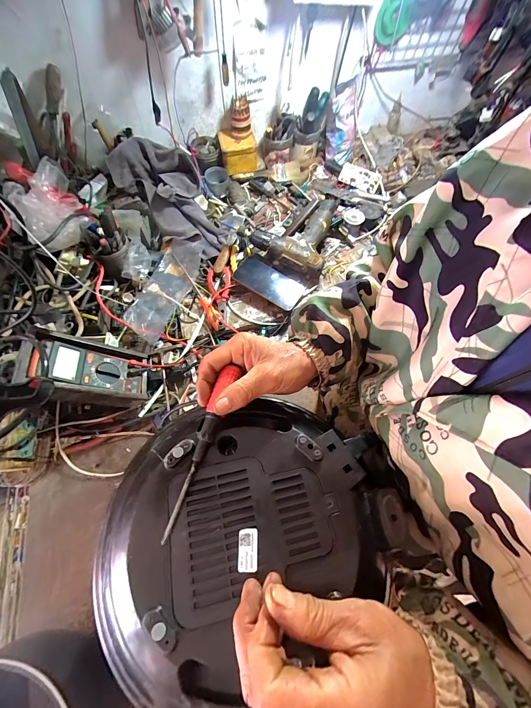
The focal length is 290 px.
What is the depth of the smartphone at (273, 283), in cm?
69.4
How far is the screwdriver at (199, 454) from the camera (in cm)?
29.1
